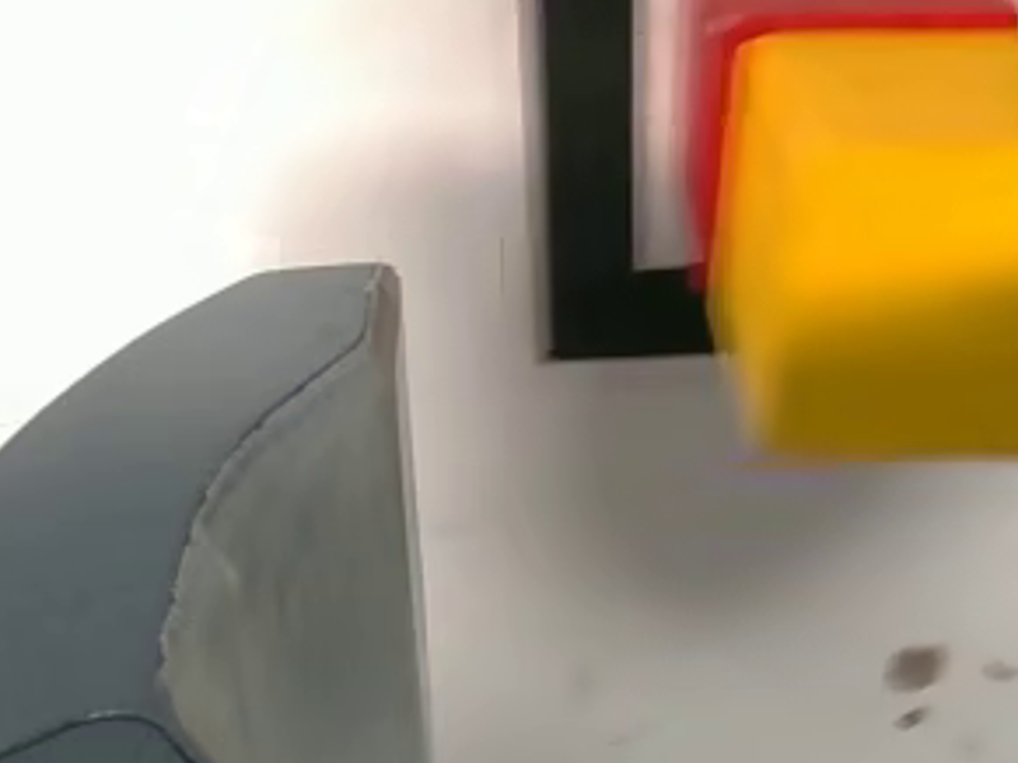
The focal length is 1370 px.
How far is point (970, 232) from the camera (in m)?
0.14
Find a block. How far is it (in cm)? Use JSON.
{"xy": [946, 197], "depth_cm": 14.4}
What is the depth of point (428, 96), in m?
0.23
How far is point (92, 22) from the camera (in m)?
0.22
